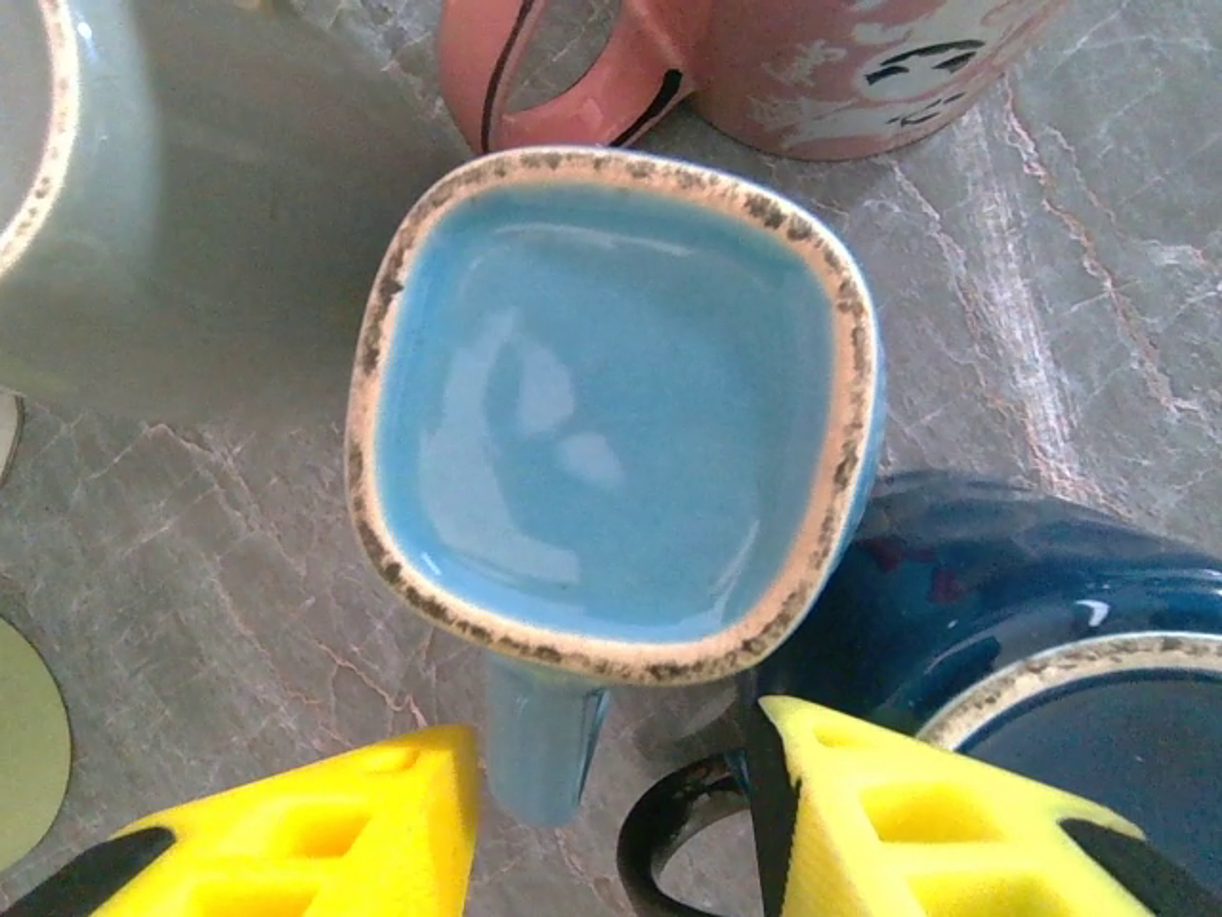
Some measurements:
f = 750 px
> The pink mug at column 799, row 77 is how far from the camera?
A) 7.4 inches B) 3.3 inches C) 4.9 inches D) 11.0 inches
C) 4.9 inches
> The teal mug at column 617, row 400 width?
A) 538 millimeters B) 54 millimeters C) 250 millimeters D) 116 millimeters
B) 54 millimeters
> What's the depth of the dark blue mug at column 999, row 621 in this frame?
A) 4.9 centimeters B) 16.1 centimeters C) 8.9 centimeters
C) 8.9 centimeters
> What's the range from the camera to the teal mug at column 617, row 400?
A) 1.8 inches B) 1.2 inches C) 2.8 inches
C) 2.8 inches
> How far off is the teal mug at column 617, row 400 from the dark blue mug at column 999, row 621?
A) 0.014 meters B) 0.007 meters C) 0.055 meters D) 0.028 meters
C) 0.055 meters
